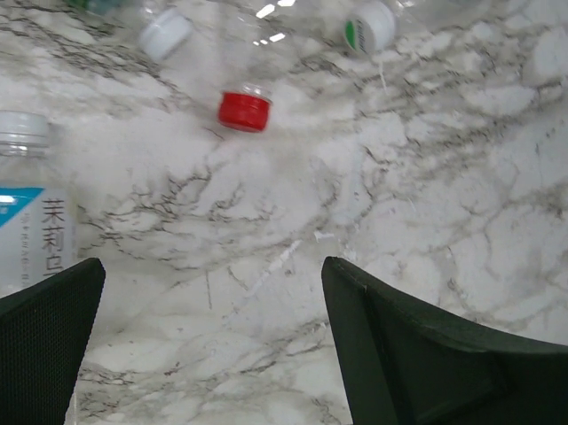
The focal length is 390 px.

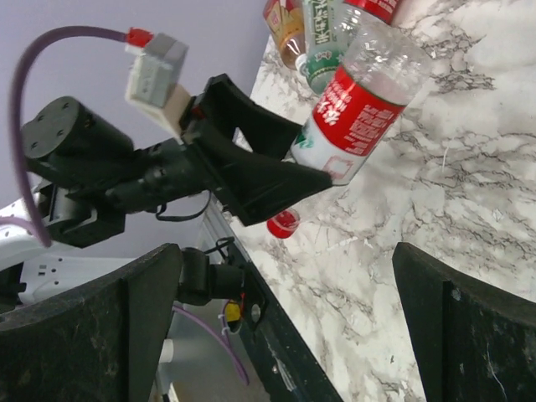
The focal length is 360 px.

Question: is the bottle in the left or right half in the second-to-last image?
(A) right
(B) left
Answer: B

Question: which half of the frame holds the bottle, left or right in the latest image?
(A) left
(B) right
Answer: B

